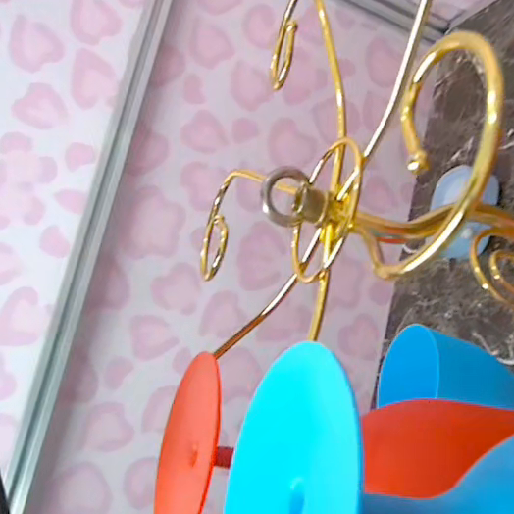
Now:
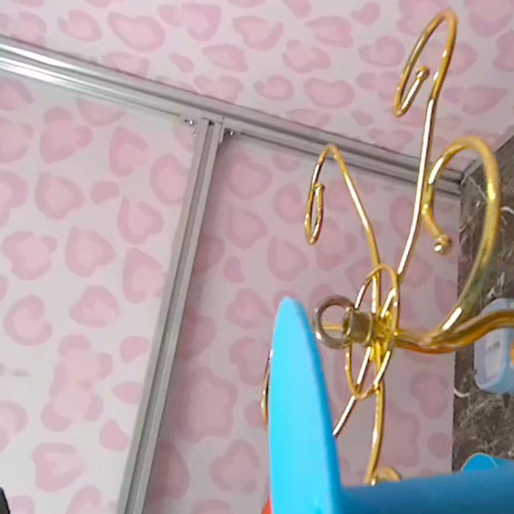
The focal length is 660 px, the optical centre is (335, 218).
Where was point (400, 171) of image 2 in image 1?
[383, 8]
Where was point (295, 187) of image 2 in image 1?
[269, 9]
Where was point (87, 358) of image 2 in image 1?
[29, 159]
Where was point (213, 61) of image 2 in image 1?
out of view
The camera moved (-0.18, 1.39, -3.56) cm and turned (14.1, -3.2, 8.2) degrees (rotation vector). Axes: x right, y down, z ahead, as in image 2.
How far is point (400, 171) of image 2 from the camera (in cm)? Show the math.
In image 1: (383, 8)
Lens distortion: small, but non-square pixels can throw off triangulation
Estimated depth ≈ 103.6 cm
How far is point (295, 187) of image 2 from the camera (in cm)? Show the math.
In image 1: (269, 9)
Lens distortion: small, but non-square pixels can throw off triangulation
Estimated depth ≈ 99.6 cm
